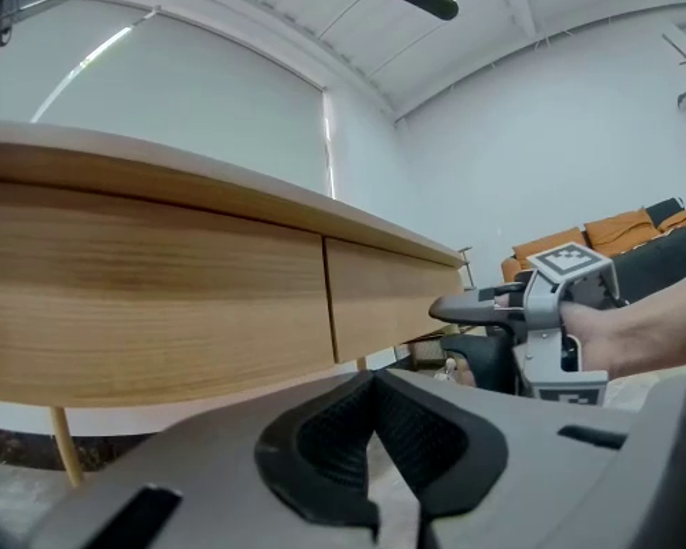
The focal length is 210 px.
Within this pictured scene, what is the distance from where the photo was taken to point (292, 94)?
4.652ft

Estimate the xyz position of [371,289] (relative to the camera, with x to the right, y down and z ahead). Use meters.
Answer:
(0.031, 0.017, 0.226)

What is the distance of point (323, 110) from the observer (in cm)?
165.1

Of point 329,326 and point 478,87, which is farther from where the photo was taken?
point 478,87

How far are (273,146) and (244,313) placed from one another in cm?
138.5

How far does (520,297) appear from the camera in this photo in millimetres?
159

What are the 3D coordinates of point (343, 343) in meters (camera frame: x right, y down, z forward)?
(0.000, 0.062, 0.183)

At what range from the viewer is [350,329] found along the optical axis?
0.19 m

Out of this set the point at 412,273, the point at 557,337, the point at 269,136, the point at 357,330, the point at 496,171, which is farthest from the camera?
the point at 496,171

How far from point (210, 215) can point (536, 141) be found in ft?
8.08

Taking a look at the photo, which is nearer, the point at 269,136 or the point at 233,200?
the point at 233,200

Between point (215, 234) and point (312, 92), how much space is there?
2.28 m

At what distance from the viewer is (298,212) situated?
6.24 inches

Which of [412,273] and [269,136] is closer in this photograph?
[412,273]

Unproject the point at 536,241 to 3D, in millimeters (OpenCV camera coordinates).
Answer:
(1456, -247, 1177)

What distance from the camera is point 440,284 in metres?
0.37

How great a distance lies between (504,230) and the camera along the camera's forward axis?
57.85 inches

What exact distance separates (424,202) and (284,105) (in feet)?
5.24

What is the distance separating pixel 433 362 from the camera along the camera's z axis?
111.2cm

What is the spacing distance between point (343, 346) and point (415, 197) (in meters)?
2.13

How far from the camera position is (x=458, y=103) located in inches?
69.11

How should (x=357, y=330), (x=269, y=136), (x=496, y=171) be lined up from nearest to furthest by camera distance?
(x=357, y=330), (x=269, y=136), (x=496, y=171)

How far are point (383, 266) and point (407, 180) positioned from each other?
2046mm
